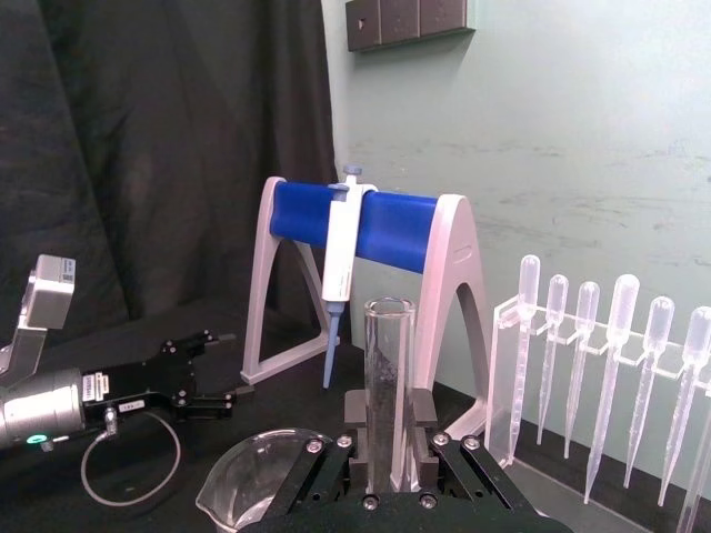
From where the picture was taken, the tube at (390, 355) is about 0.14 metres away.
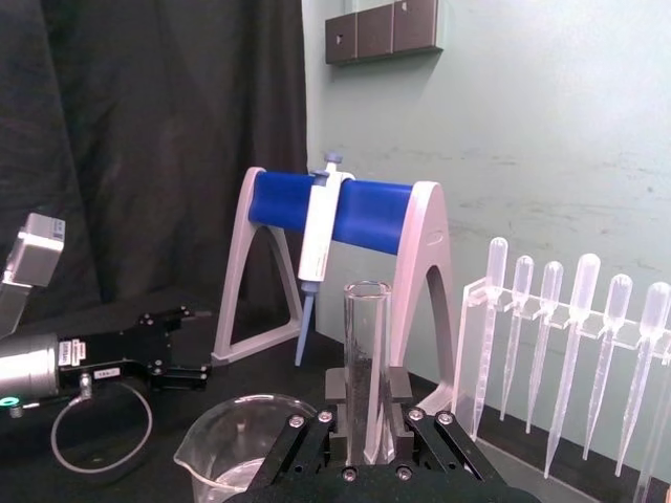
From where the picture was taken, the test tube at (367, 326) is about 0.14 metres away.
